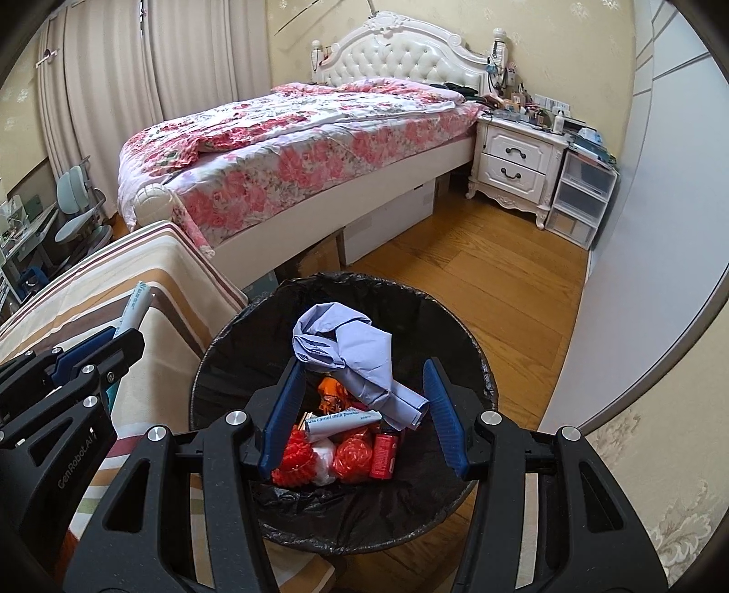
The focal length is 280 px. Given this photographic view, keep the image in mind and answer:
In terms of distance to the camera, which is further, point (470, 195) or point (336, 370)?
point (470, 195)

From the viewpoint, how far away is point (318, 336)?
12.1cm

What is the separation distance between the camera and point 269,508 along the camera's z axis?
0.162 metres

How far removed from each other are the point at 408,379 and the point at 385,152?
34.35 inches

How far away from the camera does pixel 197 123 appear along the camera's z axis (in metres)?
1.327

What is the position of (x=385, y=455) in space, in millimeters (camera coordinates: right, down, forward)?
(20, 162, 250)

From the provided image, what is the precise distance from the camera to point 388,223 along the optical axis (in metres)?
1.242

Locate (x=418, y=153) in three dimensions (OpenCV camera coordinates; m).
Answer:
(0.225, -0.602, 1.084)

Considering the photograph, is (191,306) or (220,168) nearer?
(191,306)

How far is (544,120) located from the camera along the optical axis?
121.7 cm

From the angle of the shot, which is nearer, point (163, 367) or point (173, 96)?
point (163, 367)

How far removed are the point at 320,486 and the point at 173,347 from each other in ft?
0.657

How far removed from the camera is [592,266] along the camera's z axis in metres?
1.093

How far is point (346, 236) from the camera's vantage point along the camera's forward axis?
108.2 cm

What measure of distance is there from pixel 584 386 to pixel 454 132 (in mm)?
1256

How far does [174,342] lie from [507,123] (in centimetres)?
166.1

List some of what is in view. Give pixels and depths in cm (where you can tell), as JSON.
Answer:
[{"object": "white cupboard door", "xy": [638, 227]}, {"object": "crumpled lilac paper", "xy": [351, 338], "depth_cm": 11.8}, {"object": "black-bagged trash bin", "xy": [228, 347], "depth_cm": 26.1}, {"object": "white nightstand", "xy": [515, 159], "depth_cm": 126.8}, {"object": "small sachet", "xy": [342, 422], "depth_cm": 27.8}, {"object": "floral cover", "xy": [296, 150], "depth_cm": 67.1}]

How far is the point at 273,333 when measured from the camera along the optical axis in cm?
30.4
